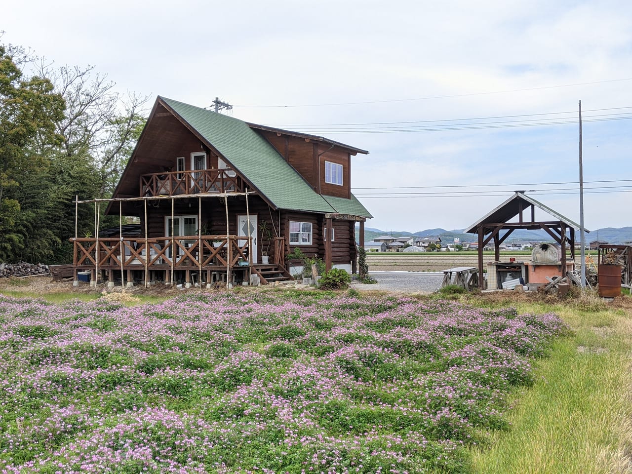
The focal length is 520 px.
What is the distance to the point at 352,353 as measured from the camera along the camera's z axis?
8.62 m

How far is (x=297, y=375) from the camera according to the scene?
292 inches

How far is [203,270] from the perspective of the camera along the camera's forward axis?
74.4 feet

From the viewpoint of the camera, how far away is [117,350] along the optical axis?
865 cm

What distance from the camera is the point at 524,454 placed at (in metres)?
5.11

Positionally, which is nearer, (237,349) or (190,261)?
(237,349)

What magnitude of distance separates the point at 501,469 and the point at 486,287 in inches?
700

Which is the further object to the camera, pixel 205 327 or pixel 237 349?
pixel 205 327

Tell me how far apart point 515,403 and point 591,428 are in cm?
120

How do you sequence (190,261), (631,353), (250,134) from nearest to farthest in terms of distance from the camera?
1. (631,353)
2. (190,261)
3. (250,134)

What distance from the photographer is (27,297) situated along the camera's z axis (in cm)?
1891

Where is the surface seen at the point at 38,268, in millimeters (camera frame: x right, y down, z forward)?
(-16542, 1897, 31219)

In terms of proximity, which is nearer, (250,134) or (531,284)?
(531,284)

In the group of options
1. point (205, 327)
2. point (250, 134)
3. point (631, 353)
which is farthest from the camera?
point (250, 134)

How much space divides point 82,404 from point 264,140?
983 inches

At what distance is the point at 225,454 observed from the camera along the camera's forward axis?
5.09 m

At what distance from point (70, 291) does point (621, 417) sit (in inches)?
870

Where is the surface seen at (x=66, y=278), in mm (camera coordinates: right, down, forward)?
(-12946, 2138, 27188)

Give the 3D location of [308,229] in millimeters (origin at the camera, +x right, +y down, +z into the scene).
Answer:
(-393, -393, 26906)

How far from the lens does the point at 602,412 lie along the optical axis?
6.18 meters

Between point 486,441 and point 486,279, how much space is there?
17906 mm

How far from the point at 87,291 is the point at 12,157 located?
1017 centimetres

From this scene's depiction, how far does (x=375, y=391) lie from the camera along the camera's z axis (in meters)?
7.07
